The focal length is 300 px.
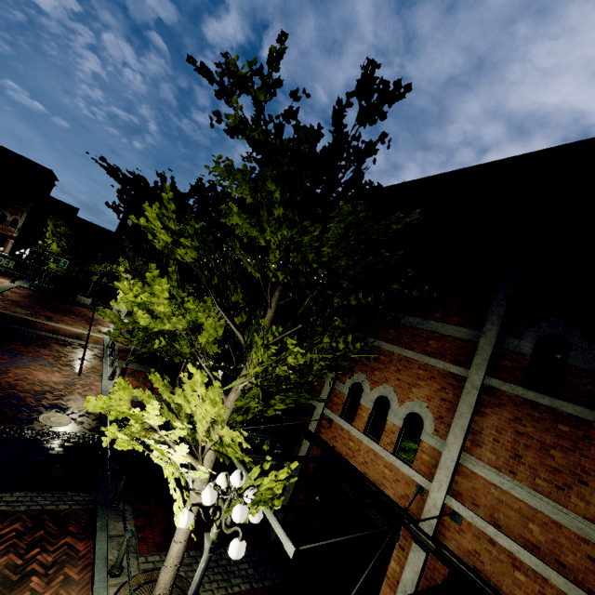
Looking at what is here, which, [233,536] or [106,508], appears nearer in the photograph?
[106,508]

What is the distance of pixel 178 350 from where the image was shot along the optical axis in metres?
5.97

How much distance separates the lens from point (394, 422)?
7422 millimetres

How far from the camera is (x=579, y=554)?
4445 millimetres

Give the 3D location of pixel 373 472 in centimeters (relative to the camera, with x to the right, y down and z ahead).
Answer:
(189, 436, 740)

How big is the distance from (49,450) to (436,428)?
1128cm

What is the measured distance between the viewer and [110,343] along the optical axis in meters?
22.1

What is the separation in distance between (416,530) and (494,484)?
5.81 feet

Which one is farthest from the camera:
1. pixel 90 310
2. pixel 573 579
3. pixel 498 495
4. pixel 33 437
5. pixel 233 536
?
pixel 90 310

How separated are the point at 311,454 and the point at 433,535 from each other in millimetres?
3964

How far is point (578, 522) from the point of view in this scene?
14.9ft

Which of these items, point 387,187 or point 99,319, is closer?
point 387,187

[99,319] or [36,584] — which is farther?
[99,319]

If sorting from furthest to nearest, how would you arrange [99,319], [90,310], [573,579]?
[90,310], [99,319], [573,579]

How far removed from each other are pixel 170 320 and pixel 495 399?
649 cm

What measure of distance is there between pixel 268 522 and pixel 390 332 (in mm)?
7245

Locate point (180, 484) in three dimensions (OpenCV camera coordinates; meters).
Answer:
(-3.88, 6.22, 9.88)

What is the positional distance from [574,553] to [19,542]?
10.3 m

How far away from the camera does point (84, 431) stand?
10859 millimetres

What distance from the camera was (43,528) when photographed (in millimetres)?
6809

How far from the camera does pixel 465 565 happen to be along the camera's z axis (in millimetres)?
5316

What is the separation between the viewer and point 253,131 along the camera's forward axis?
424 centimetres

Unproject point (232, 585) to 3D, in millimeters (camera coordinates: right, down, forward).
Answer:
(-1536, 6842, 7074)
